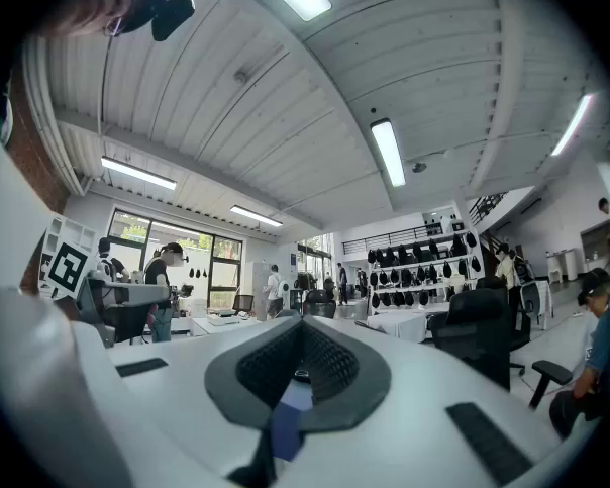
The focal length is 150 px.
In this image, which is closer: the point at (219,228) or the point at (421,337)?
point at (421,337)
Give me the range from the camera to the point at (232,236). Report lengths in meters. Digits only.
4.44
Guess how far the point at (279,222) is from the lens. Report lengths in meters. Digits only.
3.28
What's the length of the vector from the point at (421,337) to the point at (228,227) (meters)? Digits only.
4.83
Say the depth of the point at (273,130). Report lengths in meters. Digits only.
1.54
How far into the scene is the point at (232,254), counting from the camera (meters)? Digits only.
4.46
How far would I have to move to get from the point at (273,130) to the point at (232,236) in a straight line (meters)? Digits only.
3.61
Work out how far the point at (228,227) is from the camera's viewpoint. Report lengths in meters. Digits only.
4.03
